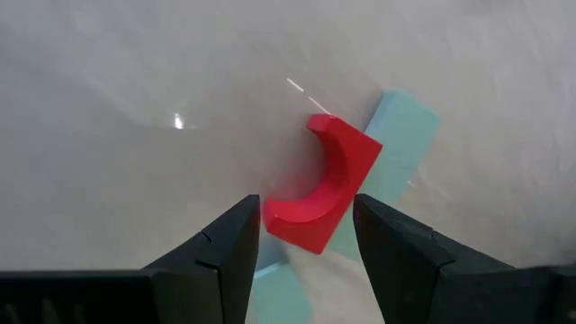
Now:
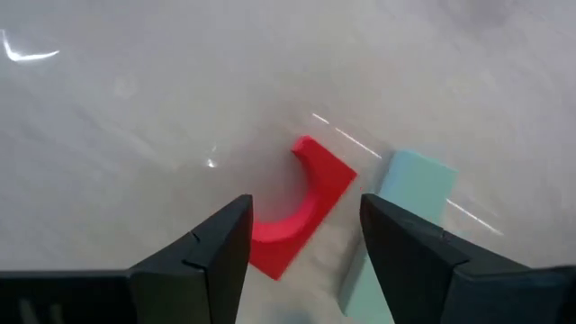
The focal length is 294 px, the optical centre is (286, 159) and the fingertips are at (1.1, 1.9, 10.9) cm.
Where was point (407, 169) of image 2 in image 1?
[396, 113]
